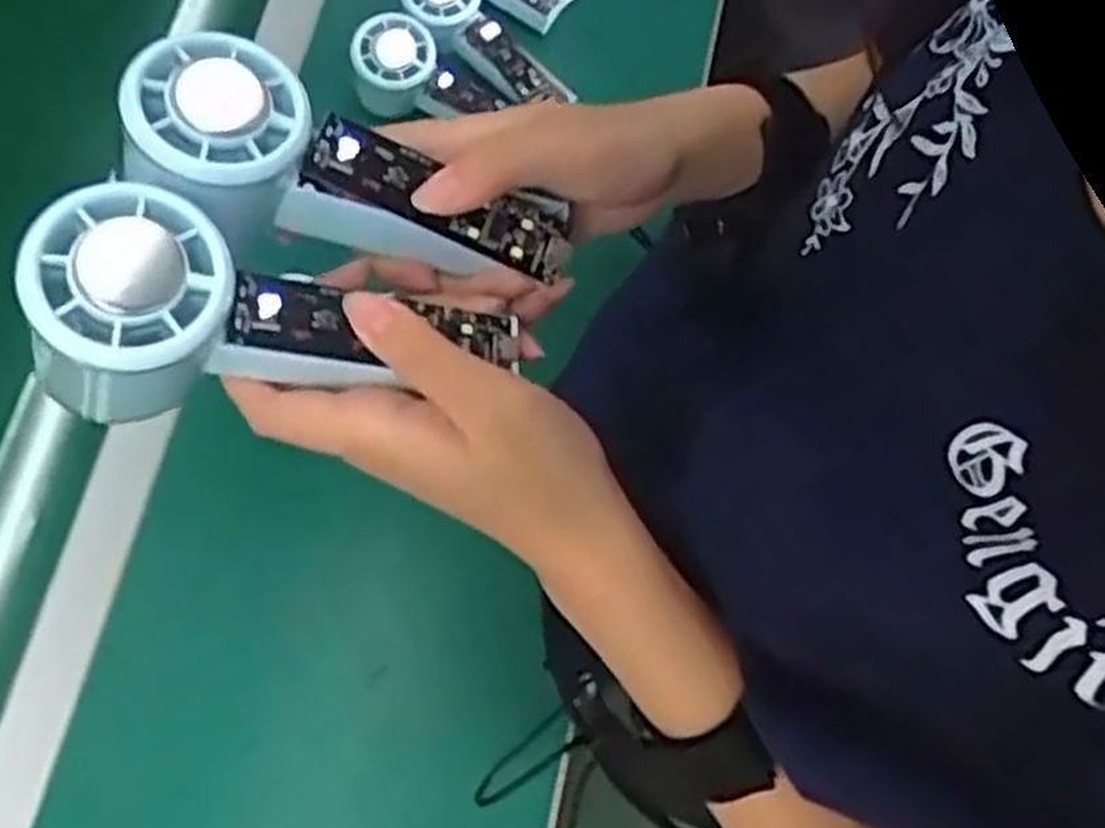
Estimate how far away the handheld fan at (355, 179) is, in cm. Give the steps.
Opposite edges: (132, 58), (556, 282)
Physical size ≈ 15.9 cm
Size in pixels = √((556 − 132)² + (282 − 58)²) = 480 px
Focal length ≈ 1000 px
Depth = focal length × physical size ÷ size in pixels = 1000 × 15.9 ÷ 480 = 33.1 cm
